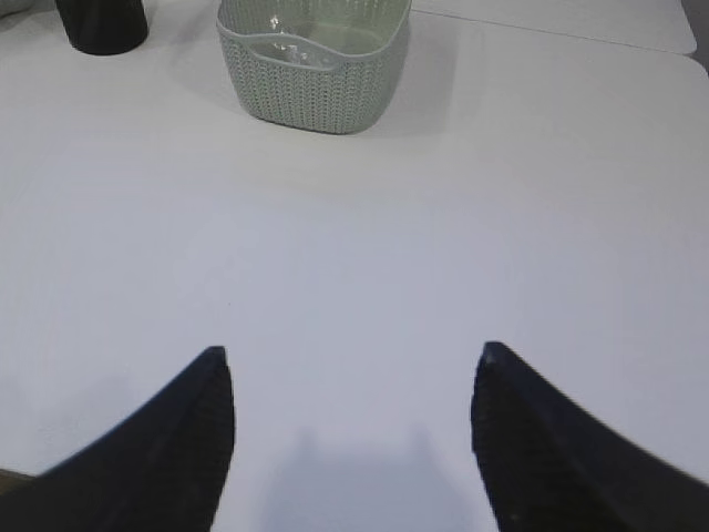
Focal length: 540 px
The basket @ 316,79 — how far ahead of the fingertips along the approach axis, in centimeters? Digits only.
36.5
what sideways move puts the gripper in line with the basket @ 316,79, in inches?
left by 0.9
